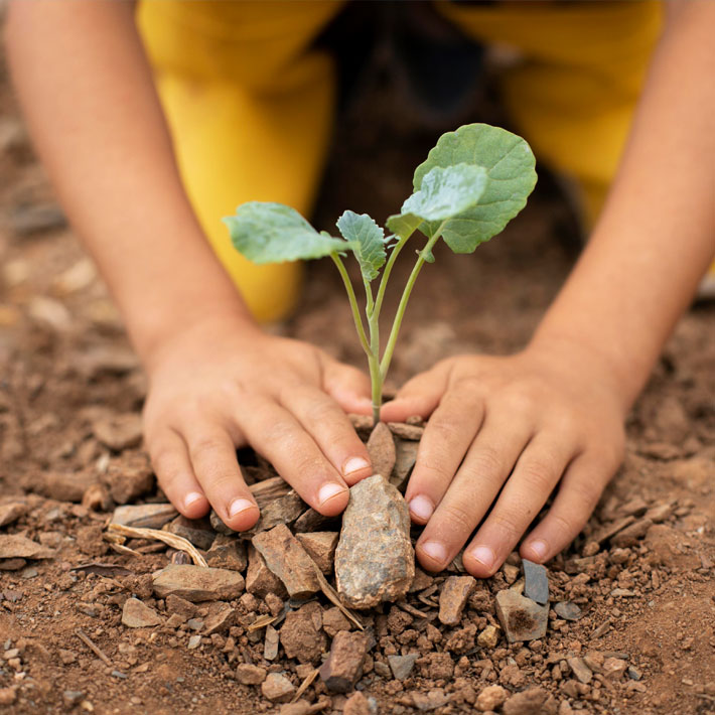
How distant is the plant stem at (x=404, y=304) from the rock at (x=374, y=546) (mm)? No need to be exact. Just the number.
99
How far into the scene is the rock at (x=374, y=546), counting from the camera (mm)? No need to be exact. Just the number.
484
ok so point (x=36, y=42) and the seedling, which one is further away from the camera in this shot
point (x=36, y=42)
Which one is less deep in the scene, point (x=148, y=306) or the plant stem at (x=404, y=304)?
plant stem at (x=404, y=304)
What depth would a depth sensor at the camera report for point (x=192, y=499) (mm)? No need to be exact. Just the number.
531
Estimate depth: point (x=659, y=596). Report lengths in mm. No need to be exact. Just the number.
512
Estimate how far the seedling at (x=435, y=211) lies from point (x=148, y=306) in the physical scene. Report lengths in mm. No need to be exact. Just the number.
250
